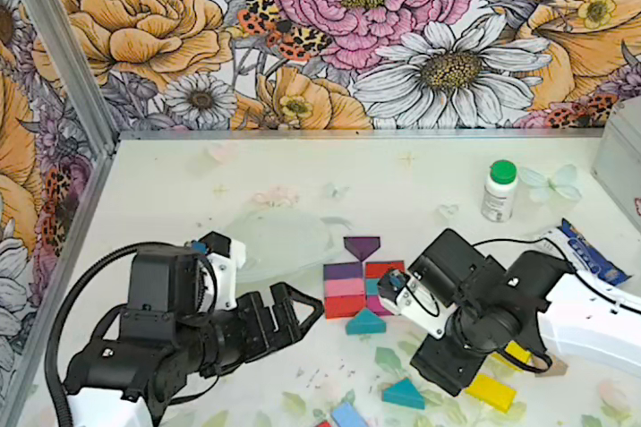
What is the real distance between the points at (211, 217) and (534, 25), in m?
0.617
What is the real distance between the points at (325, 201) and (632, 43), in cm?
57.7
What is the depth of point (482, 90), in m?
1.209
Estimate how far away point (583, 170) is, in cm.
119.3
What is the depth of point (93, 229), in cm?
111.3
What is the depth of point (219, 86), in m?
1.202
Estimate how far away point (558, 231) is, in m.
1.066
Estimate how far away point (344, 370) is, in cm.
95.0
